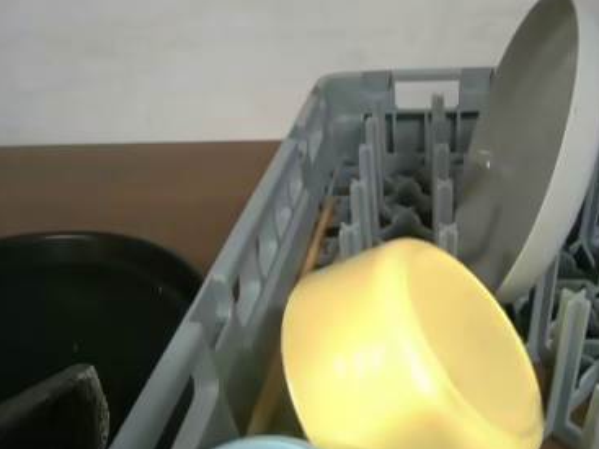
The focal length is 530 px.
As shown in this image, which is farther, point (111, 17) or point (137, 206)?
point (111, 17)

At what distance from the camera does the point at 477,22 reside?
0.543 meters

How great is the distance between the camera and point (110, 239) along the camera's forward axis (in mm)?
462

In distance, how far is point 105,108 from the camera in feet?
2.220

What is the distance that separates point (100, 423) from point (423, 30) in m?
0.547

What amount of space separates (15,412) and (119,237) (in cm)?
39.8

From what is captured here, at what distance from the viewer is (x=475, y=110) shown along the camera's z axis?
1.620 feet

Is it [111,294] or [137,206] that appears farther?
[137,206]

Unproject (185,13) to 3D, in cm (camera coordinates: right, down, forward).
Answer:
(-12.6, -23.6, 59.7)

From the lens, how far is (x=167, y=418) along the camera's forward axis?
20.2 centimetres

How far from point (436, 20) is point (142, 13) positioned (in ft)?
1.076

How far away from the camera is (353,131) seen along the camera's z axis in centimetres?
52.5

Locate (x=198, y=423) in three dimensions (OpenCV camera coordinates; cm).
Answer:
(-4.0, 8.1, 22.5)

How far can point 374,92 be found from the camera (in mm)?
514

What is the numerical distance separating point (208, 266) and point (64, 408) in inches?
14.07

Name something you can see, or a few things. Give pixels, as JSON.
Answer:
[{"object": "plate", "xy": [539, 137]}, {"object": "yellow bowl", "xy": [407, 358]}]

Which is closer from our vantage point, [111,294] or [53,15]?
[111,294]

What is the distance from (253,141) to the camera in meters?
0.659
